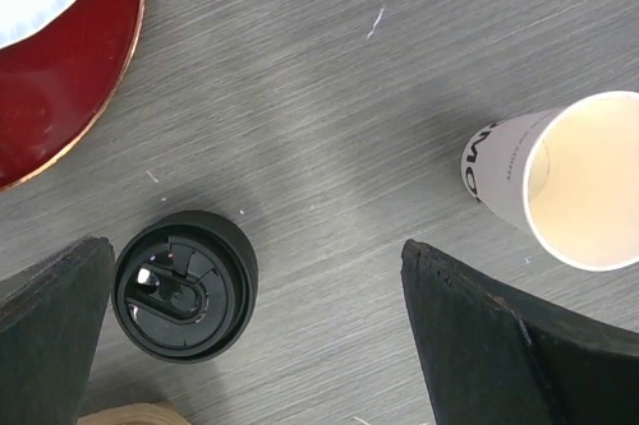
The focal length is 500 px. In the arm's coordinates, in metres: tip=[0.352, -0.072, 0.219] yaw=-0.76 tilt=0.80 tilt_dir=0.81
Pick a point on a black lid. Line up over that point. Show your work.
Black lid: pixel (184, 291)
Going straight down, the gripper lands at: (258, 187)
Gap right in the image ≈ -0.042 m
Gap up in the image ≈ -0.056 m
Image right, in the arm's axes = (cos(yaw), sin(yaw)) = (cos(-0.76), sin(-0.76)) = (0.725, -0.689)
Image up, in the arm's axes = (-sin(yaw), cos(yaw)) = (0.689, 0.725)
Move = gap right × image right + gap up × image up = -0.042 × (0.725, -0.689) + (-0.056) × (0.689, 0.725) = (-0.069, -0.012) m
New position = tip + move = (0.352, -0.072) + (-0.069, -0.012) = (0.283, -0.084) m
Length of the move = √((-0.069)² + (-0.012)²) = 0.070 m
Lined up already (within 0.02 m)? 0.070 ≥ 0.02, so no
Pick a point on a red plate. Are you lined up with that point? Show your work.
Red plate: pixel (49, 86)
Going straight down, the gripper lands at: (258, 187)
Gap right in the image ≈ -0.142 m
Gap up in the image ≈ 0.069 m
Image right, in the arm's axes = (cos(yaw), sin(yaw)) = (cos(-0.76), sin(-0.76)) = (0.725, -0.689)
Image up, in the arm's axes = (-sin(yaw), cos(yaw)) = (0.689, 0.725)
Move = gap right × image right + gap up × image up = -0.142 × (0.725, -0.689) + 0.069 × (0.689, 0.725) = (-0.055, 0.148) m
New position = tip + move = (0.352, -0.072) + (-0.055, 0.148) = (0.297, 0.076) m
Length of the move = √((-0.055)² + 0.148²) = 0.158 m
Lined up (within 0.02 m)? 0.158 ≥ 0.02, so no
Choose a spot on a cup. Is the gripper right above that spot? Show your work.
Cup: pixel (582, 188)
Going straight down, the gripper lands at: (258, 187)
Gap right in the image ≈ 0.193 m
Gap up in the image ≈ 0.006 m
Image right, in the arm's axes = (cos(yaw), sin(yaw)) = (cos(-0.76), sin(-0.76)) = (0.725, -0.689)
Image up, in the arm's axes = (-sin(yaw), cos(yaw)) = (0.689, 0.725)
Move = gap right × image right + gap up × image up = 0.193 × (0.725, -0.689) + 0.006 × (0.689, 0.725) = (0.144, -0.129) m
New position = tip + move = (0.352, -0.072) + (0.144, -0.129) = (0.496, -0.201) m
Length of the move = √(0.144² + (-0.129)²) = 0.193 m
Lined up (within 0.02 m)? 0.193 ≥ 0.02, so no
